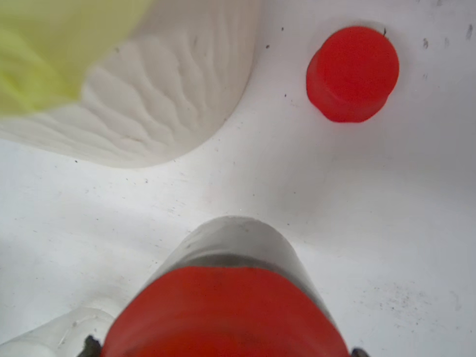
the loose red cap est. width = 6.6 centimetres
